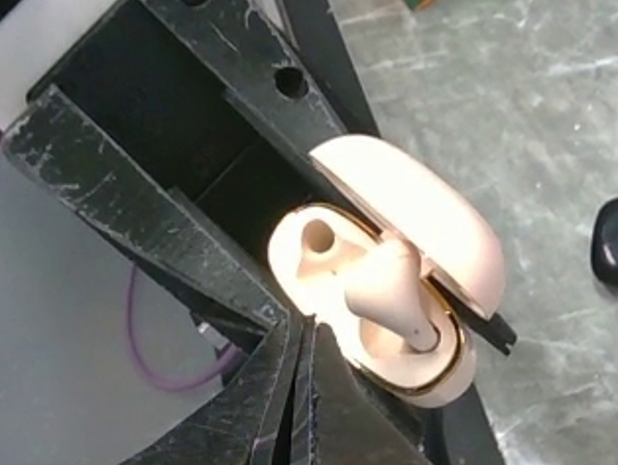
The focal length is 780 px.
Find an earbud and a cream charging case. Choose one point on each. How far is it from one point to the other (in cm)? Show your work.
Earbud: pixel (382, 286), depth ≈ 15.2 cm
Cream charging case: pixel (396, 190), depth ≈ 15.5 cm
Difference in the image plane ≈ 1.9 cm
Depth difference = 15.5 - 15.2 = 0.3 cm
Distance = √(difference in the image plane² + depth difference²) = √(1.9² + 0.3²) = 1.9 cm
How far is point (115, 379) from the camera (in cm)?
56.7
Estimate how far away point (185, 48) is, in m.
0.204
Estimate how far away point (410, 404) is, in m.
0.170
